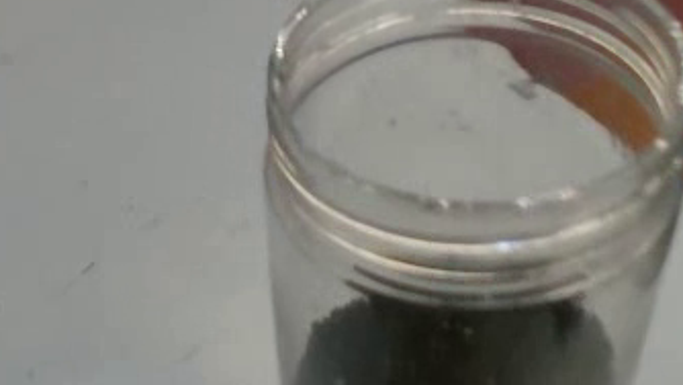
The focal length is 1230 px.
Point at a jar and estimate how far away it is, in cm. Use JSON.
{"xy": [473, 347], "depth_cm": 18.6}
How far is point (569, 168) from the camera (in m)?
0.196
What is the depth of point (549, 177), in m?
0.198
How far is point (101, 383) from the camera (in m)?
0.385
